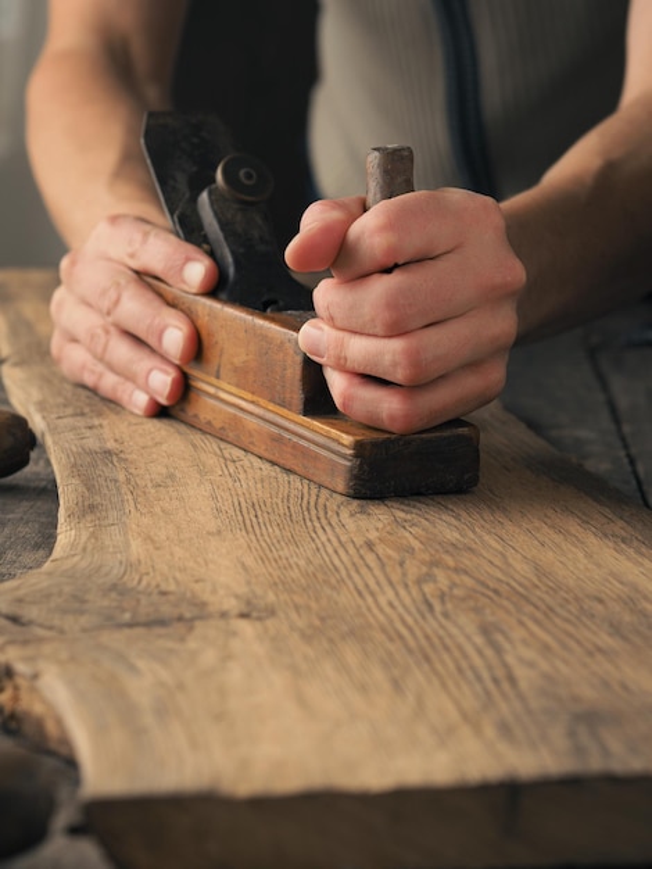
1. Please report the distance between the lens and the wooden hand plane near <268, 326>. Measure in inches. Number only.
27
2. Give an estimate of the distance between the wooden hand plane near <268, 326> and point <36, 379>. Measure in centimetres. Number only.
18
